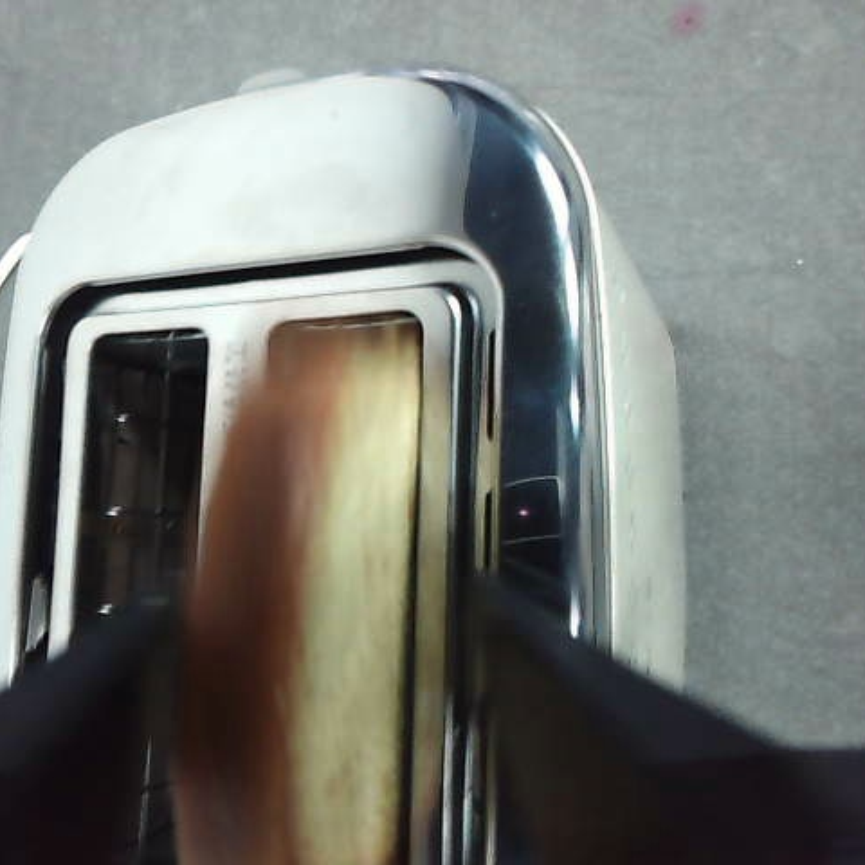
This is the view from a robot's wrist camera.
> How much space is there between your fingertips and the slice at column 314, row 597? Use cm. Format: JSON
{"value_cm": 0.7}
